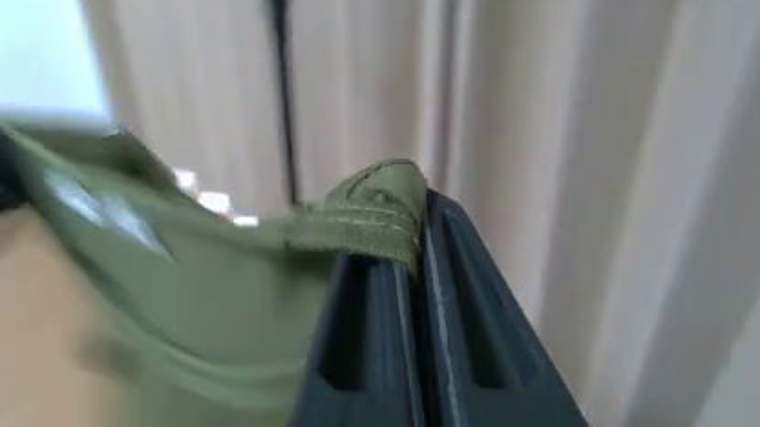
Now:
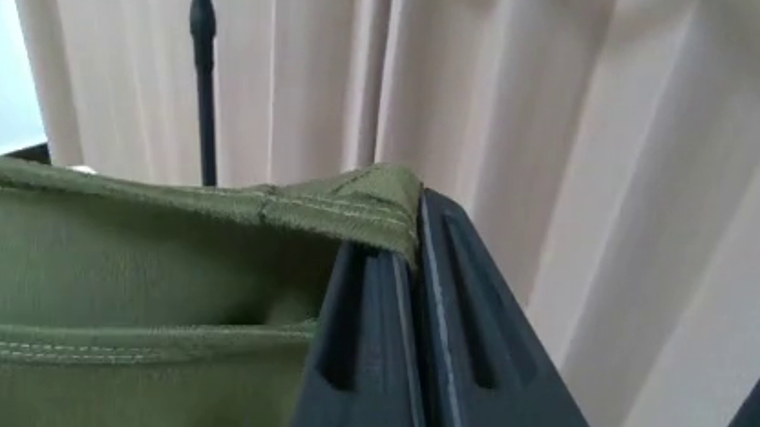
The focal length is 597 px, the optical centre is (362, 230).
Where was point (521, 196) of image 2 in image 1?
[605, 143]
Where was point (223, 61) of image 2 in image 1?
[290, 40]
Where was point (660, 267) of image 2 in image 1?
[757, 203]
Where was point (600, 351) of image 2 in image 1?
[694, 296]
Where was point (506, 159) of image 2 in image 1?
[587, 108]
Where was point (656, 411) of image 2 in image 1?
[759, 353]
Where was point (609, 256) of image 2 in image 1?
[700, 197]
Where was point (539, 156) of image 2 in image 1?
[623, 99]
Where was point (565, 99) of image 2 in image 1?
[649, 37]
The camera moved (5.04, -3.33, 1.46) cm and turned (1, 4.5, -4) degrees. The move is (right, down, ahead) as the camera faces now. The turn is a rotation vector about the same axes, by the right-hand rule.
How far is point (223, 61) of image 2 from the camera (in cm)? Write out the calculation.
Match in image 1: (290, 40)
Lens distortion: small
Without the rotation = (290, 40) rotated by (-1, -4.5, 4) degrees = (256, 43)
Parallax in x = 256 - 223 = 33 px
Pixels from centre = 256 - 362 = -106 px
Depth = (focal length * move right - pixels from centre * move ahead) / parallax = (597 * 5.04 - (-106) * 1.46) / 33 = (3008.88 - (-154.76)) / 33 = 3163.64 / 33 = 95.9 cm
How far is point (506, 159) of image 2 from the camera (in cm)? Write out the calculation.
Match in image 1: (587, 108)
Lens distortion: small
Without the rotation = (587, 108) rotated by (-1, -4.5, 4) degrees = (542, 136)
Parallax in x = 542 - 506 = 36 px
Pixels from centre = 542 - 362 = 180 px
Depth = (focal length * move right - pixels from centre * move ahead) / parallax = (597 * 5.04 - 180 * 1.46) / 36 = (3008.88 - 262.8) / 36 = 2746.08 / 36 = 76.3 cm
